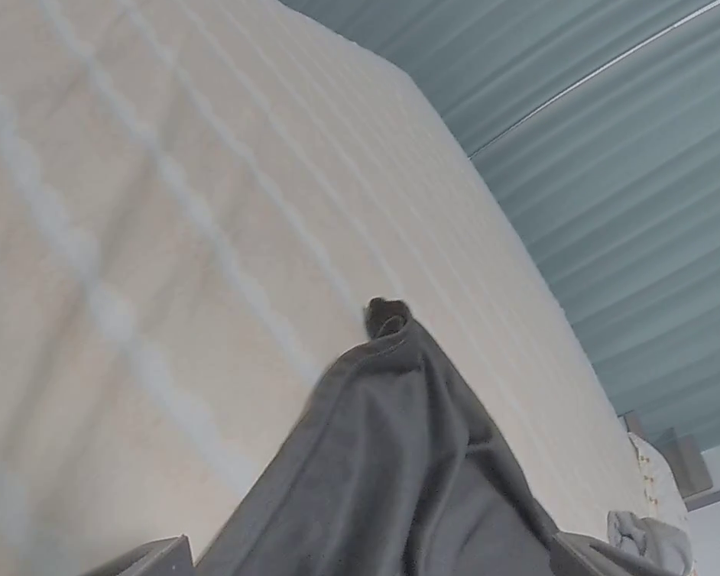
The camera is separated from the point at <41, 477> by 0.095 m.
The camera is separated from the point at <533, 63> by 1.278 m.
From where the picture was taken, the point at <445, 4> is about 1.329 m away.
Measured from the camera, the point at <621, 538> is 0.492 m away.
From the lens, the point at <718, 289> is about 1.199 m away.
